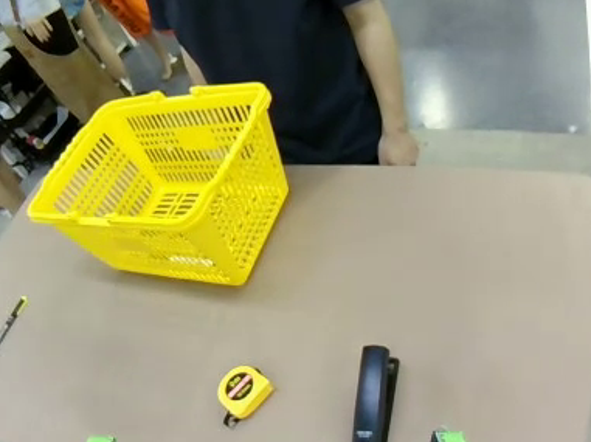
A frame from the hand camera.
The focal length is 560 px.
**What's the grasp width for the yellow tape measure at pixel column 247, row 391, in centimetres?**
6.2

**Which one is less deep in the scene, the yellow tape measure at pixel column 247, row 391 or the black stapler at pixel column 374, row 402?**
black stapler

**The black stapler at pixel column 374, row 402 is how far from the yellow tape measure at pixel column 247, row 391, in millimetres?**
172

